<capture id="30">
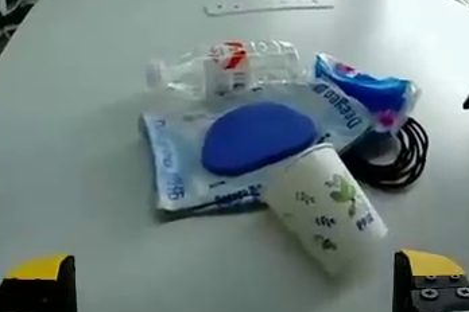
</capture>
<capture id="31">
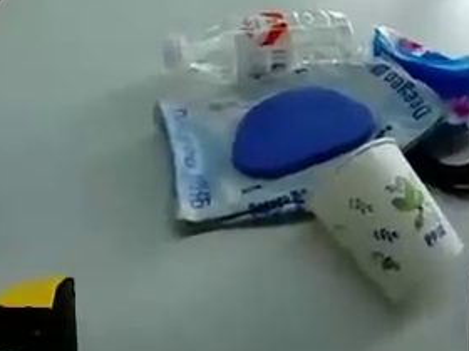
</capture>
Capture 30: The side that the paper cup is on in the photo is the right.
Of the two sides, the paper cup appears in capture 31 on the right.
